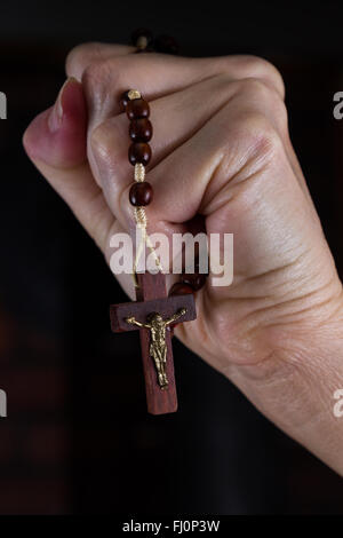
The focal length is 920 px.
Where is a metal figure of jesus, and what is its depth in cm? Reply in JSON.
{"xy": [158, 340], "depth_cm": 29.8}
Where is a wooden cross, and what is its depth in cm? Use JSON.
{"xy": [142, 314], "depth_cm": 29.5}
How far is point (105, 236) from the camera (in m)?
0.357
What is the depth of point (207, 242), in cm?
31.3
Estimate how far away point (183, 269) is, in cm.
32.2
